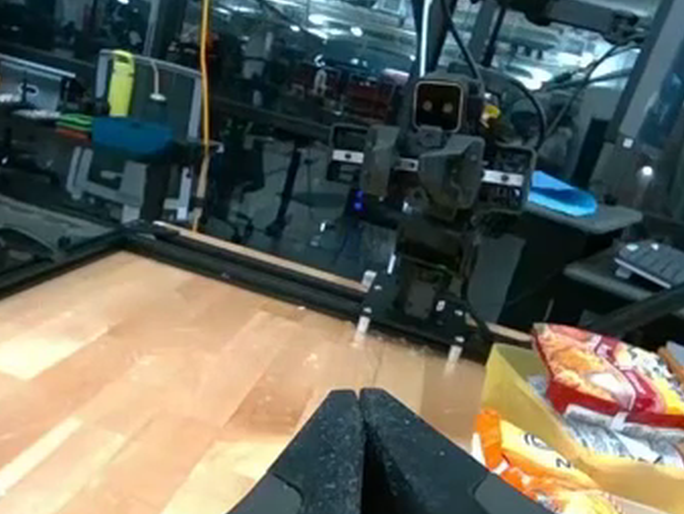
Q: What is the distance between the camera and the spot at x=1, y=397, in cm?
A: 41 centimetres
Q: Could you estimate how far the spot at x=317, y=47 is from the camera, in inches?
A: 139 inches
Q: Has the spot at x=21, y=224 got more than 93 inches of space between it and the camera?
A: yep
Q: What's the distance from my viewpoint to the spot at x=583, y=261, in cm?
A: 119 centimetres
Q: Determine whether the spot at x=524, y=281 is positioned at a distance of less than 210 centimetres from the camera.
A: yep
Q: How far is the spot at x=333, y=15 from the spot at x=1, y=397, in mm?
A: 3367 millimetres
